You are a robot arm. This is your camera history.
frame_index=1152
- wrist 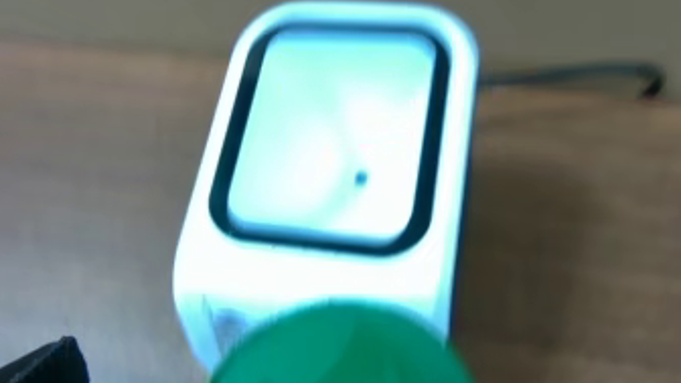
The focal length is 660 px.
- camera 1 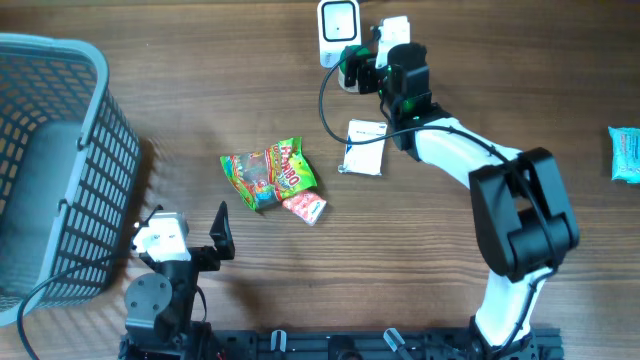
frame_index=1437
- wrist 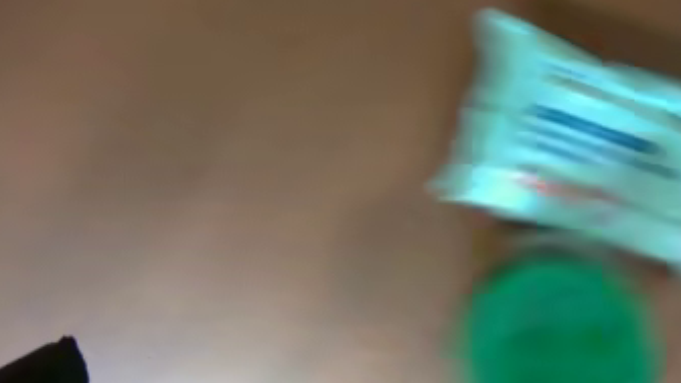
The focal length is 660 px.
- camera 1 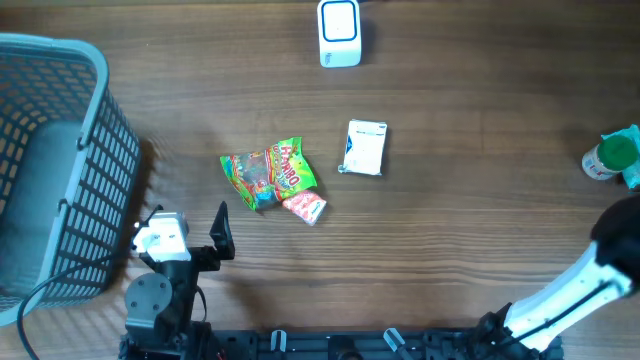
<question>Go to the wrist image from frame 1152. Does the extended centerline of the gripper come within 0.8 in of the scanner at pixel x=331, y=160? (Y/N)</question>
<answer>N.</answer>
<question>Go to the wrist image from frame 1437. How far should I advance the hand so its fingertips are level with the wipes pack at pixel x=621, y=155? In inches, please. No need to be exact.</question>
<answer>7</answer>
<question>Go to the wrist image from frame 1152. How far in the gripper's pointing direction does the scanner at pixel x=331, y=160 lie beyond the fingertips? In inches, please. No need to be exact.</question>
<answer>5</answer>
